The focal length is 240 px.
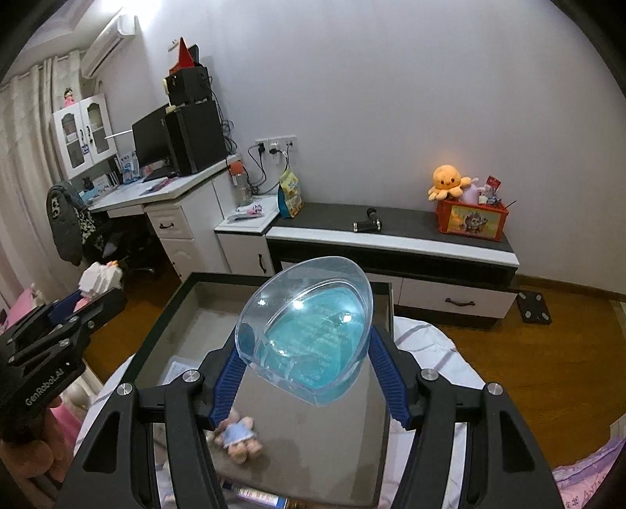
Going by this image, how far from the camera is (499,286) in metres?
0.81

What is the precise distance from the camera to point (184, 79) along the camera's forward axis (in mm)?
781

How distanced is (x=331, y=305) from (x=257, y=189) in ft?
4.53

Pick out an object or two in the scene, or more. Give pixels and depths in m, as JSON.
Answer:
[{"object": "white striped sheet", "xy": [430, 340], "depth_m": 0.256}, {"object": "box", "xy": [164, 313], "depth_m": 0.272}]

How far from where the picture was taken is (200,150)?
104.2 cm

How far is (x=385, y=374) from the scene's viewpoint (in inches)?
3.36

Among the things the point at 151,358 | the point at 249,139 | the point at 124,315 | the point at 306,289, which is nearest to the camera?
the point at 306,289

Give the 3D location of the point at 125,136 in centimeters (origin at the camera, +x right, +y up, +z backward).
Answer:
(-162.1, 117.3, -142.9)

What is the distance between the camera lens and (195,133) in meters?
0.98

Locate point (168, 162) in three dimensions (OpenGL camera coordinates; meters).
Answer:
(-0.967, 0.729, -1.344)

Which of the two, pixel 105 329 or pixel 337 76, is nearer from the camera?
pixel 337 76

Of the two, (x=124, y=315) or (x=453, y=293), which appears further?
(x=124, y=315)

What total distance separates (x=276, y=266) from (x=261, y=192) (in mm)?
480

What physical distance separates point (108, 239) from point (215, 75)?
1.34 meters

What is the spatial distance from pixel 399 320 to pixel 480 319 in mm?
997

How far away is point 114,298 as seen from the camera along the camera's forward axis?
0.407 feet

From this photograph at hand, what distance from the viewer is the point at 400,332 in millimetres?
274

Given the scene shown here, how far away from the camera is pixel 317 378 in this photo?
0.10 meters
